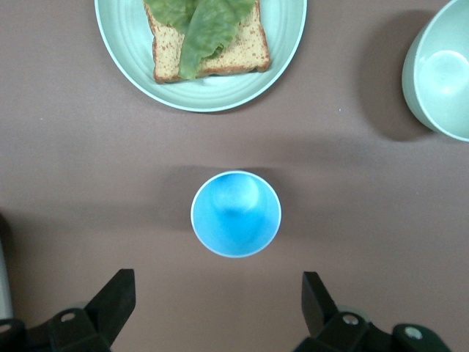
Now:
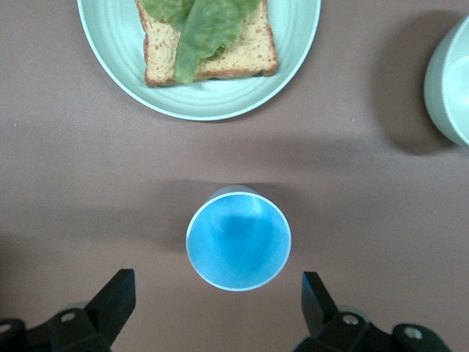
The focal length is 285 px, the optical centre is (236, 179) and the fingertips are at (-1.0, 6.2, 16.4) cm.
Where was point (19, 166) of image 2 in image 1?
[44, 155]
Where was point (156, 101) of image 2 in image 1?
[164, 95]
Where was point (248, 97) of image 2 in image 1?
[244, 90]
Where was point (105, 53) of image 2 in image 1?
[119, 54]
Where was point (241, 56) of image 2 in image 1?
[237, 54]
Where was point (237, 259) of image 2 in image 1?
[236, 234]
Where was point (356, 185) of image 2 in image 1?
[344, 169]
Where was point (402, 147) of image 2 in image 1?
[385, 134]
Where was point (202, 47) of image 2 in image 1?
[203, 47]
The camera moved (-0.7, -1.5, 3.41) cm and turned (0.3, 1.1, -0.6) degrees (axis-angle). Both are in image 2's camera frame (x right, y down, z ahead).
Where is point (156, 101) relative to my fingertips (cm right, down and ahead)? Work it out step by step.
In image 1: (164, 95)
Lens distortion: small
Corrected for the turn = (164, 95) rotated by (-0.3, -1.1, 0.6) degrees = (159, 95)
Shift in y = 95 - 101 = -6 px, too small to triangulate
Depth by eye ≈ 25.1 cm
Right of the camera = (x - centre x) * depth / focal length = (156 - 236) * 25.1 / 285 = -7.0 cm
Down from the camera = (y - centre y) * depth / focal length = (101 - 179) * 25.1 / 285 = -6.9 cm
Offset = (right, down, depth) - fingertips = (-7.0, -6.9, 25.1) - (-1.0, 6.2, 16.4) = (-6.0, -13.1, 8.7) cm
If I closed now, would that point be between the fingertips? no
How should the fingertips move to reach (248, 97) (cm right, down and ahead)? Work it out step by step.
In image 1: (244, 90)
Lens distortion: small
Corrected for the turn = (244, 90) rotated by (-0.3, -1.1, 0.6) degrees = (239, 92)
Shift in x = 239 - 248 = -9 px, too small to triangulate
Depth by eye ≈ 25.9 cm
Right of the camera = (x - centre x) * depth / focal length = (248 - 236) * 25.9 / 285 = 1.1 cm
Down from the camera = (y - centre y) * depth / focal length = (97 - 179) * 25.9 / 285 = -7.5 cm
Offset = (right, down, depth) - fingertips = (1.1, -7.5, 25.9) - (-1.0, 6.2, 16.4) = (2.1, -13.7, 9.5) cm
If I closed now, would that point be between the fingertips? no
